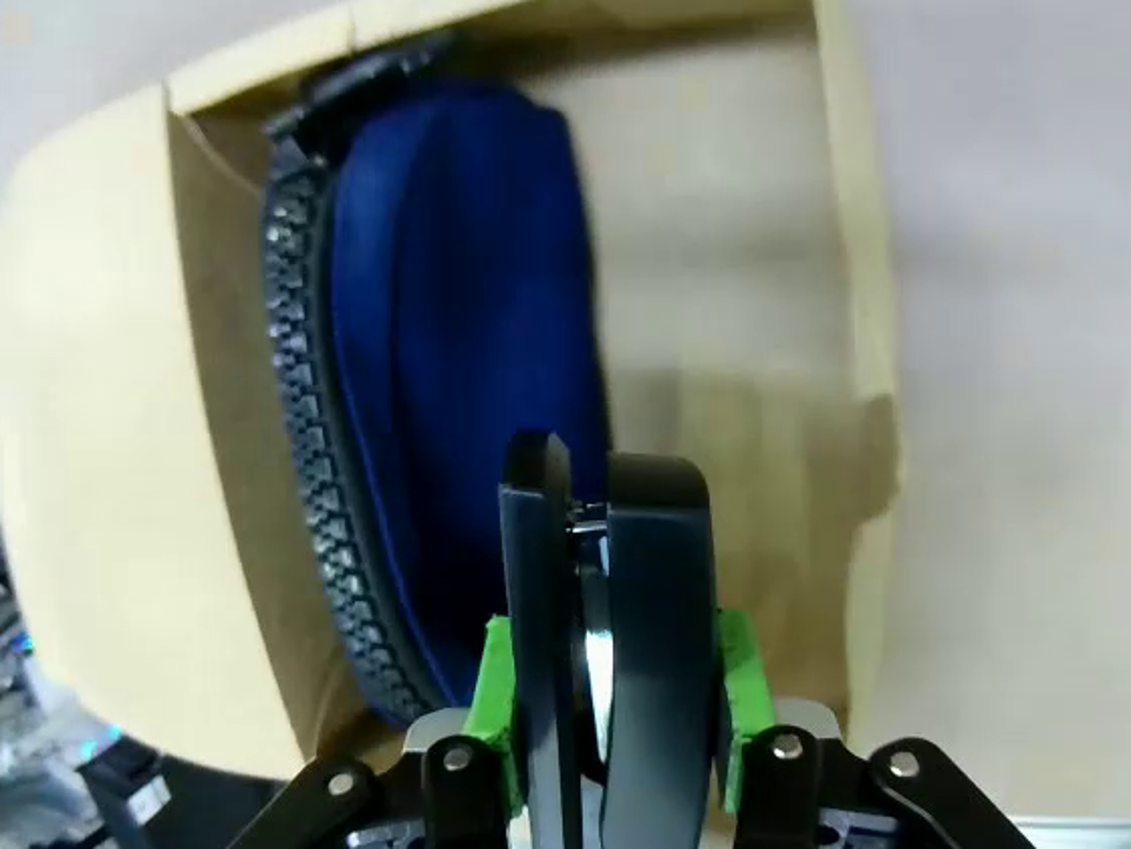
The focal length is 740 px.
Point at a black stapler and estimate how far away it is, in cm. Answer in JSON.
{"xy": [630, 569], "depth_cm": 13.2}
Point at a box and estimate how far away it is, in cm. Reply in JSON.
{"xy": [853, 247], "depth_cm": 20.2}
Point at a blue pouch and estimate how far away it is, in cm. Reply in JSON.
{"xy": [462, 323], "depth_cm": 19.5}
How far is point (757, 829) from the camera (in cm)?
9.9
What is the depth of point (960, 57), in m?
0.17
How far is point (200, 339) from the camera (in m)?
0.20
